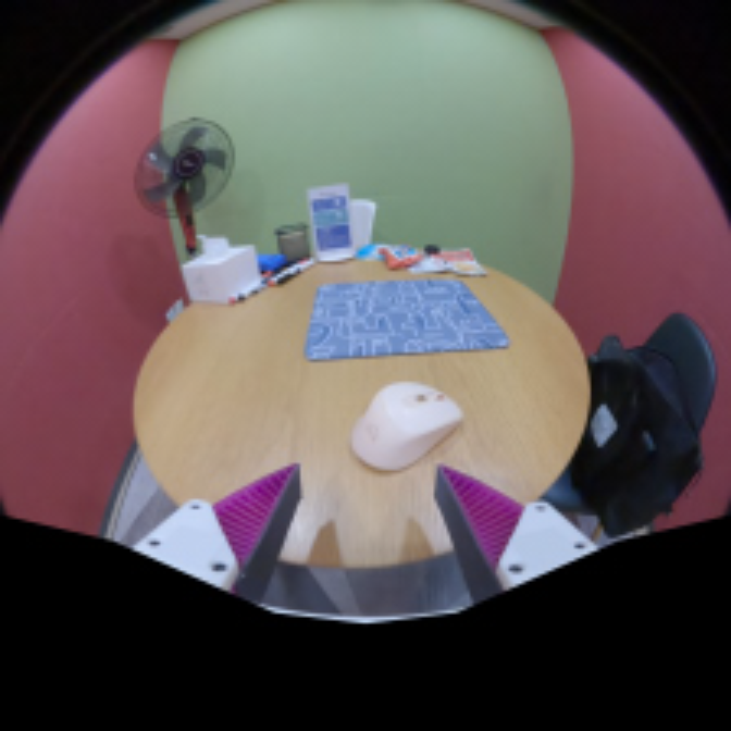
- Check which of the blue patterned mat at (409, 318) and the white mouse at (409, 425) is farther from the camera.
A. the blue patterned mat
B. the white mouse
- A. the blue patterned mat
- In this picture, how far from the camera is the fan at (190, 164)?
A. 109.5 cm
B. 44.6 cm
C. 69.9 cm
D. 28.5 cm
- C. 69.9 cm
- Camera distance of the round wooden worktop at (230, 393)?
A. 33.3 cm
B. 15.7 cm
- A. 33.3 cm
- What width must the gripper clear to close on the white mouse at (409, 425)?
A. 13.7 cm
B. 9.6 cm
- B. 9.6 cm
